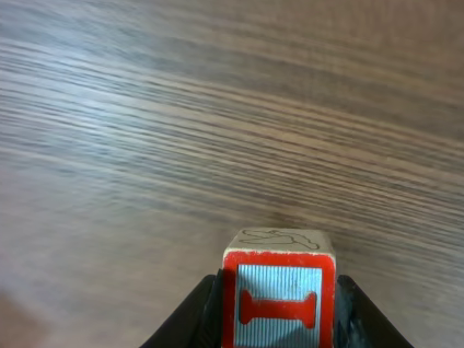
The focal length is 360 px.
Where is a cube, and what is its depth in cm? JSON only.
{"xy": [278, 258], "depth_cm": 8.7}
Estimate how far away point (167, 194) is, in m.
0.14
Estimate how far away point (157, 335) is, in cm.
6.2
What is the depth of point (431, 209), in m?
0.14
